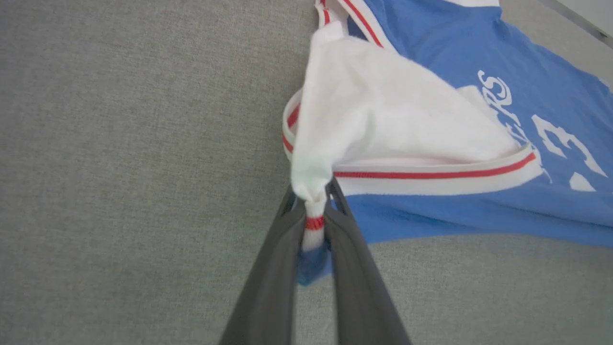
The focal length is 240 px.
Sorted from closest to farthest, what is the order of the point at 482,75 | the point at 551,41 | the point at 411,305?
the point at 411,305 → the point at 482,75 → the point at 551,41

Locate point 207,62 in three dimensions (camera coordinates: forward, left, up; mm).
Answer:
(157, 66, 69)

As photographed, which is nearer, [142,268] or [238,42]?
[142,268]

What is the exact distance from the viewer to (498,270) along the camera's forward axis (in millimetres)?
195

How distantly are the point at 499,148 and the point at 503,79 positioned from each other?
0.112 m

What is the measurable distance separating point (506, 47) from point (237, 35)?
0.873ft

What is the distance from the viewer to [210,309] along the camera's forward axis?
5.59 inches

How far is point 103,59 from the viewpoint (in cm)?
14.3

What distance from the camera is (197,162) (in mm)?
146

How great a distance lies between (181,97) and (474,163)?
19.1 cm

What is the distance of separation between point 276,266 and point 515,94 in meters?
0.273

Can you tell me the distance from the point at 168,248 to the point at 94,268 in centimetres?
4.1

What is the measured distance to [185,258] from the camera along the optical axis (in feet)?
0.459

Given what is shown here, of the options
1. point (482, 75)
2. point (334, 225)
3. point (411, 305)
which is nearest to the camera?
point (334, 225)

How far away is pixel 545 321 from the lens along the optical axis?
8.12 inches

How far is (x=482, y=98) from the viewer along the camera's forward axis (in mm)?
198

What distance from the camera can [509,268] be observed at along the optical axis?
198 mm

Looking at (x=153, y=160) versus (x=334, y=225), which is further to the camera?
(x=153, y=160)

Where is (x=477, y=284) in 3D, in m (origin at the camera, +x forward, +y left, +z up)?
(0.189, -0.145, -0.102)

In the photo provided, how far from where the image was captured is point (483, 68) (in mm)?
210

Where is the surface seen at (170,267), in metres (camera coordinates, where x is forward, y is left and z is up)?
(0.137, 0.081, -0.063)

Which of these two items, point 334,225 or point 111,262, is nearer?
point 334,225

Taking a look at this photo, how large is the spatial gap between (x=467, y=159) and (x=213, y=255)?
16.9 cm
